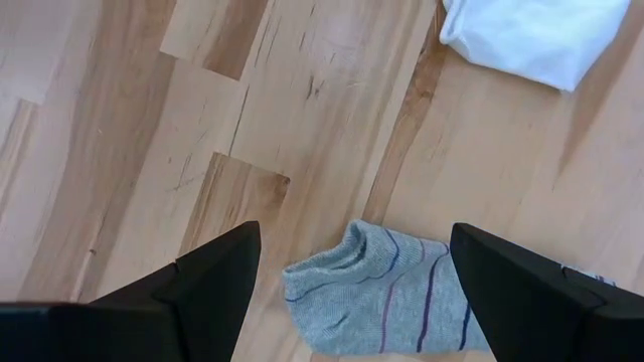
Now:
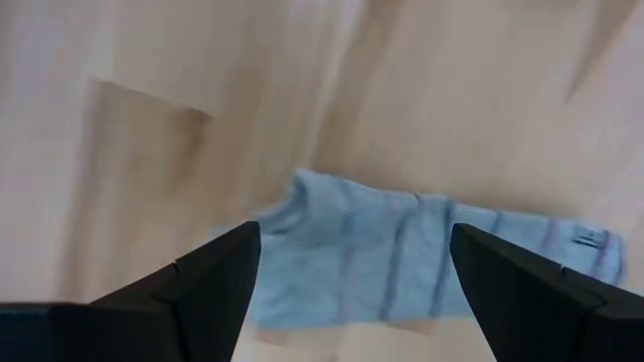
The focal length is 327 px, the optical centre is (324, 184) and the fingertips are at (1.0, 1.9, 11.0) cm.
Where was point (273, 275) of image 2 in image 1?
[331, 304]
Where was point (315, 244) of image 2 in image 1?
[366, 280]
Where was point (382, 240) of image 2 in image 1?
[420, 279]
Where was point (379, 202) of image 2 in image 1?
[417, 247]
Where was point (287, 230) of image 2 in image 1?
[344, 267]
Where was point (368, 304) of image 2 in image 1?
[407, 335]
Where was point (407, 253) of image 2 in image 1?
[439, 292]
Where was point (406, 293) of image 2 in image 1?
[439, 326]
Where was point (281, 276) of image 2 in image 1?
[337, 306]
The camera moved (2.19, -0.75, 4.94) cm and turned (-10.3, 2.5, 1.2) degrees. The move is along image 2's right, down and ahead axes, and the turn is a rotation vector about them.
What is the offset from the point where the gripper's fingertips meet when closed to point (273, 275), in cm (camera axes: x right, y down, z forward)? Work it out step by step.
In image 1: (331, 304)
Lens distortion: small
Without the rotation = (331, 304) rotated by (10.3, -2.5, -1.2) degrees = (318, 241)
Shift in x = 318 − 273 = 45 px
Pixels from centre = 318 − 324 = -6 px
Depth = (focal length × move right − pixels from centre × move ahead) ÷ shift = (327 × 2.19 − (-6) × 4.94) ÷ 45 = (716.13 − (-29.64)) ÷ 45 = 745.77 ÷ 45 = 16.6 cm
Right of the camera = (x − centre x) × depth ÷ focal length = (273 − 324) × 16.6 ÷ 327 = -2.6 cm
Down from the camera = (y − centre y) × depth ÷ focal length = (275 − 184) × 16.6 ÷ 327 = 4.6 cm
From the fingertips = (right, down, depth) − fingertips = (-2.6, 4.6, 16.6) − (1.0, 1.9, 11.0) = (-3.6, 2.7, 5.6) cm
Between the fingers? no
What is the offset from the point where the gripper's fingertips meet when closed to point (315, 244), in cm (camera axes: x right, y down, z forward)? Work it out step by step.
In image 1: (366, 280)
Lens distortion: small
Without the rotation = (366, 280) rotated by (10.3, -2.5, -1.2) degrees = (352, 218)
Shift in x = 352 − 315 = 37 px
Pixels from centre = 352 − 324 = 28 px
Depth = (focal length × move right − pixels from centre × move ahead) ÷ shift = (327 × 2.19 − 28 × 4.94) ÷ 37 = (716.13 − 138.32) ÷ 37 = 577.81 ÷ 37 = 15.6 cm
Right of the camera = (x − centre x) × depth ÷ focal length = (315 − 324) × 15.6 ÷ 327 = -0.4 cm
Down from the camera = (y − centre y) × depth ÷ focal length = (244 − 184) × 15.6 ÷ 327 = 2.9 cm
From the fingertips = (right, down, depth) − fingertips = (-0.4, 2.9, 15.6) − (1.0, 1.9, 11.0) = (-1.4, 1.0, 4.6) cm
Between the fingers? no
